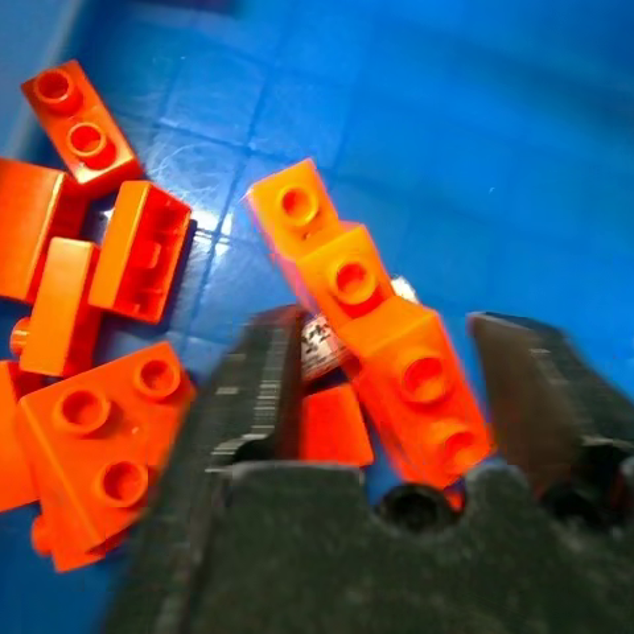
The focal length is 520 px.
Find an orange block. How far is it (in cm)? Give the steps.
Location: (93, 148)
Opposite edges: (54, 146), (108, 112)
Size in pixels = sqrt((108 - 54)^2 + (146 - 112)^2) = 64 px
Physical size: about 1.4 cm
Distance from the camera = focal length * physical size / size in pixels = 520 * 1.4 / 64 = 11.4 cm
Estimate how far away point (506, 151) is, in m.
0.149
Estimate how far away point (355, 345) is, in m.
0.090
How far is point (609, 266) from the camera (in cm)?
14.8
